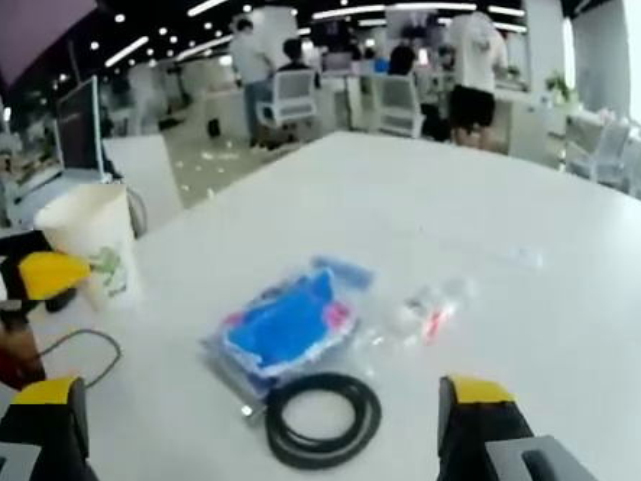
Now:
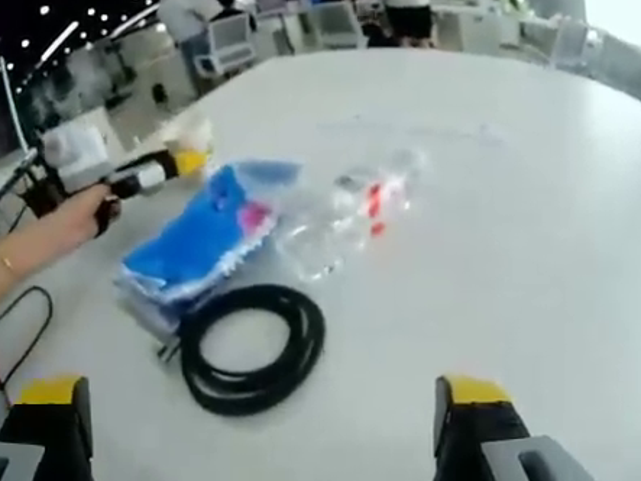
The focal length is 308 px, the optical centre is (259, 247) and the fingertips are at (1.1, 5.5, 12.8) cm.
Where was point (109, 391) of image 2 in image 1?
[191, 437]
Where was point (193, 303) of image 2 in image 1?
[279, 379]
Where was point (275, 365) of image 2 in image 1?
[342, 437]
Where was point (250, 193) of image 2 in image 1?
[336, 295]
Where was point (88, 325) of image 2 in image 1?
[169, 374]
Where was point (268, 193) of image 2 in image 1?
[348, 295]
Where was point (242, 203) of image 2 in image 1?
[328, 302]
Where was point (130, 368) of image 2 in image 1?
[215, 422]
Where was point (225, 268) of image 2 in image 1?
[311, 357]
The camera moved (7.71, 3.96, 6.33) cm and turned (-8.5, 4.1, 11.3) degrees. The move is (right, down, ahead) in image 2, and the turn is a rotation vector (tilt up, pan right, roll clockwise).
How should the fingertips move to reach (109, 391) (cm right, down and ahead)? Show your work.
Match in image 1: (191, 437)
Lens distortion: too large to triangulate
Depth ≈ 22.4 cm
Right of the camera ≈ -13.1 cm
Down from the camera ≈ 12.6 cm
From the fingertips = (right, down, depth) - fingertips = (-13.1, 12.6, 22.4) - (1.1, 5.5, 12.8) = (-14.2, 7.1, 9.6) cm
If I closed now, would that point be between the fingertips? no
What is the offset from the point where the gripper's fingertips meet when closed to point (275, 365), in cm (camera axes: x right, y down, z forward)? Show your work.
Match in image 1: (342, 437)
Lens distortion: too large to triangulate
Depth ≈ 19.6 cm
Right of the camera ≈ 1.1 cm
Down from the camera ≈ 7.9 cm
From the fingertips = (right, down, depth) - fingertips = (1.1, 7.9, 19.6) - (1.1, 5.5, 12.8) = (0.0, 2.4, 6.8) cm
If I closed now, would that point be between the fingertips? no
